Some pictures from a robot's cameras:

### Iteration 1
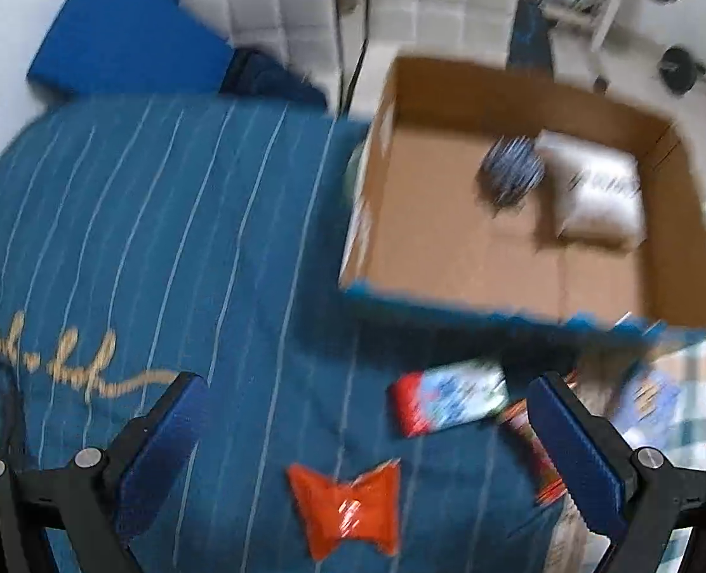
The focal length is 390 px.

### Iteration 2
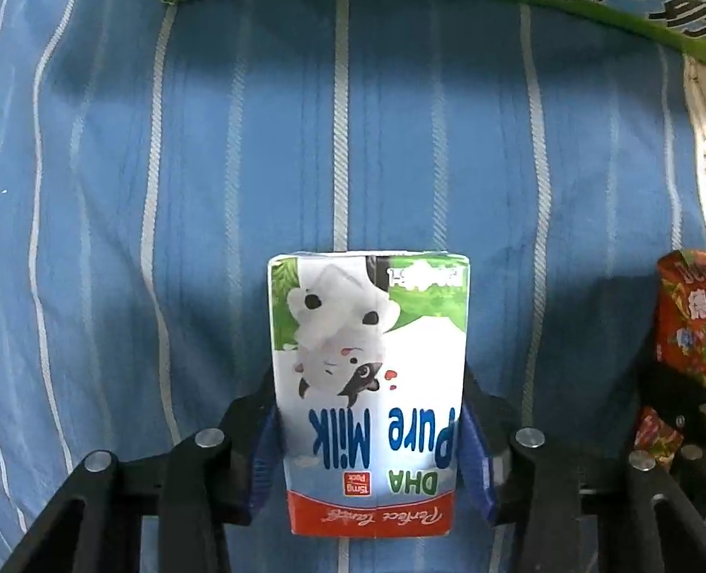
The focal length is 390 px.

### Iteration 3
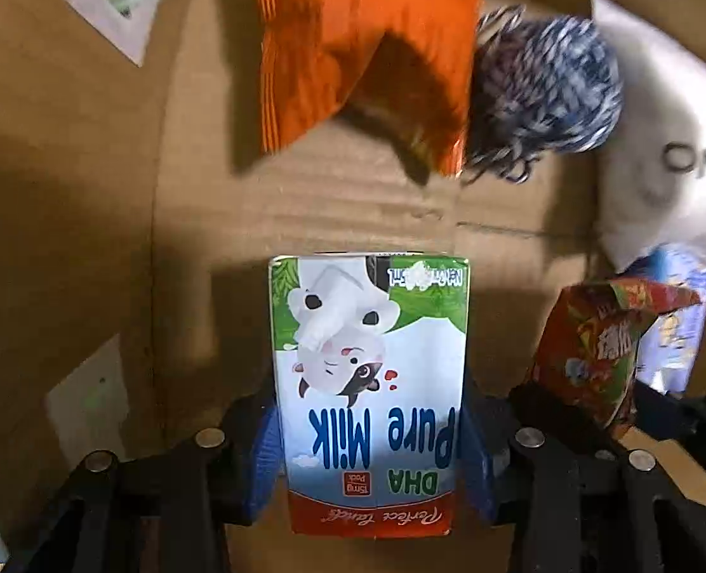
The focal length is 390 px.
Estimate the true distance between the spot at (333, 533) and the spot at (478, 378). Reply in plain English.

Best guess: 106 mm.

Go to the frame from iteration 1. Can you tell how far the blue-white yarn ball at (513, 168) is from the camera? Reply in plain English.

It's 360 mm away.

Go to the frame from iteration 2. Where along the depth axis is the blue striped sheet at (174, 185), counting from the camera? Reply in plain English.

Looks like 110 mm.

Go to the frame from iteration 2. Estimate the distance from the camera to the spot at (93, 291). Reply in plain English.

Approximately 114 mm.

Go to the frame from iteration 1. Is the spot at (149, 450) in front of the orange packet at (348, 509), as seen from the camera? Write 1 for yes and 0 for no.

1

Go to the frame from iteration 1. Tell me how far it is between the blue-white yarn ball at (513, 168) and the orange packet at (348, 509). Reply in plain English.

Best guess: 363 mm.

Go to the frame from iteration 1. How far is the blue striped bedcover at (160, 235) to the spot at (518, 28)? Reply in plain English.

Approximately 1687 mm.

